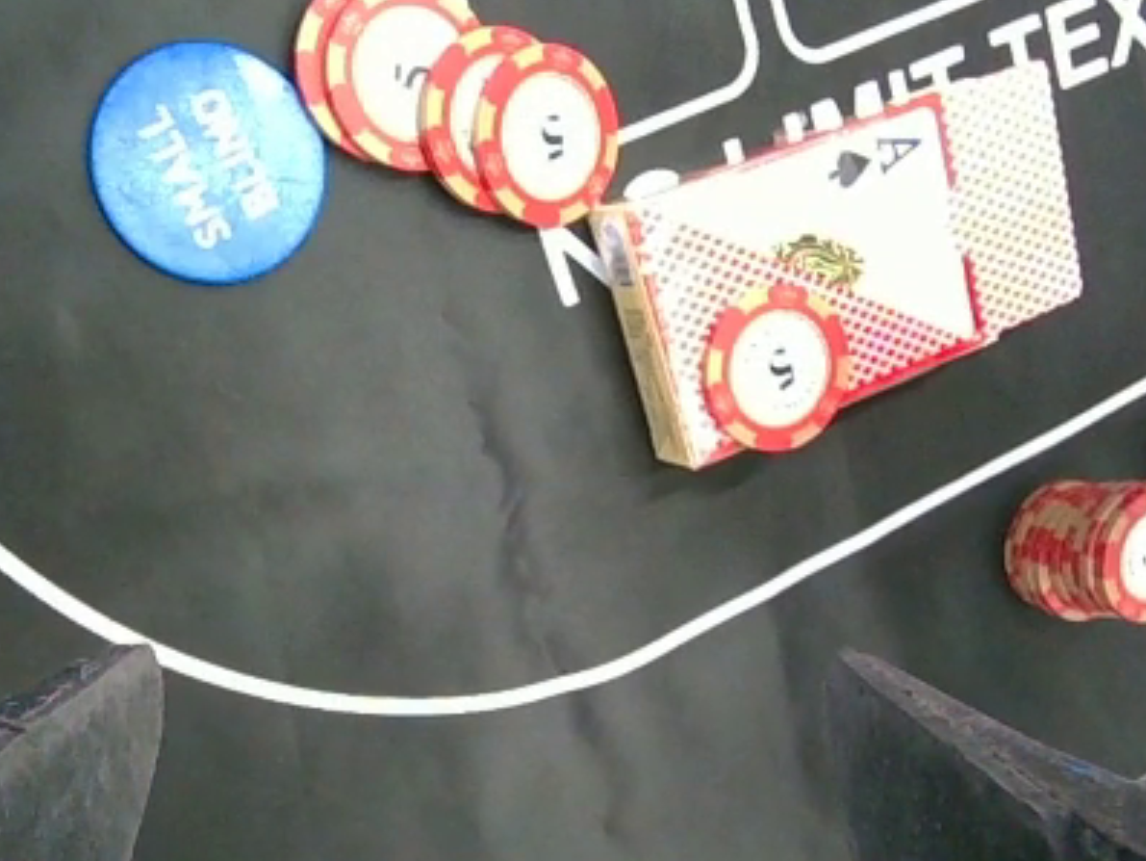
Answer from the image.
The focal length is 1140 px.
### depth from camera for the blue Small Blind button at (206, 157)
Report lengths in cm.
23.8 centimeters

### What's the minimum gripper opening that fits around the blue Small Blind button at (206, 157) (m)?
0.047 meters

